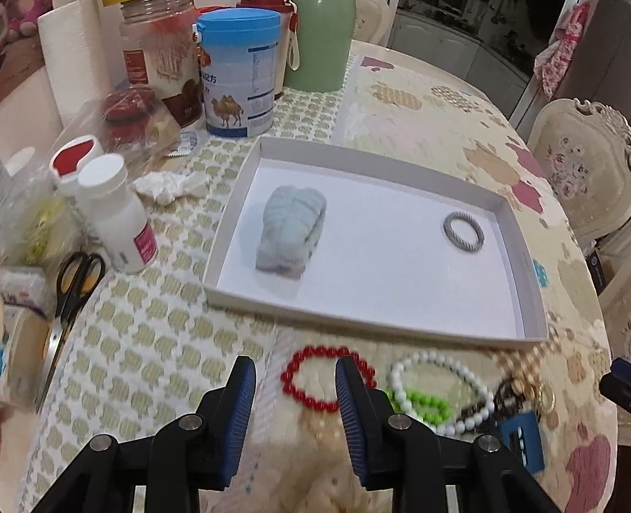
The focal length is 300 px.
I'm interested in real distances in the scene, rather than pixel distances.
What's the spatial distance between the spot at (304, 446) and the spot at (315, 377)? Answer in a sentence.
The real-world distance between the spot at (304, 446) and the spot at (315, 377) is approximately 2.2 inches.

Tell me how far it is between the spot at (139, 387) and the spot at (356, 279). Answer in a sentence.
The distance of the spot at (139, 387) from the spot at (356, 279) is about 8.3 inches.

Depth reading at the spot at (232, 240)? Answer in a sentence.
The camera's distance to the spot at (232, 240) comes out to 11.1 inches.

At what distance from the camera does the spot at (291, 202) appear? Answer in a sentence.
The z-distance from the camera to the spot at (291, 202) is 10.5 inches.

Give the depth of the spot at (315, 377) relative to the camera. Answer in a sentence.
From the viewpoint of this photo, the spot at (315, 377) is 8.8 inches away.

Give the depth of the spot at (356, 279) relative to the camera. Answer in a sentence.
The camera sees the spot at (356, 279) at a depth of 10.9 inches.

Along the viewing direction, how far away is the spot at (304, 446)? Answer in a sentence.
Seen from the camera, the spot at (304, 446) lies at a depth of 7.5 inches.

